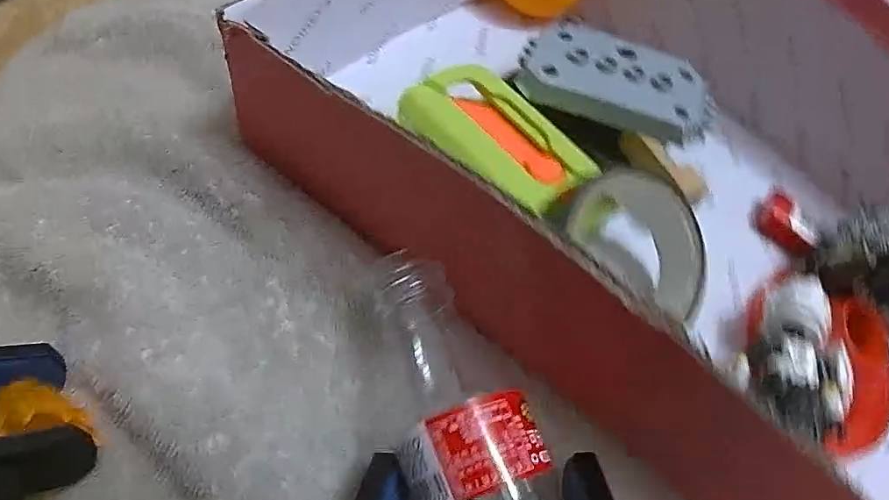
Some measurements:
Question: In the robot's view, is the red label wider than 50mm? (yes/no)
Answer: No.

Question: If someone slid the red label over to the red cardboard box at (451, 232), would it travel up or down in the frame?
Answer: Up.

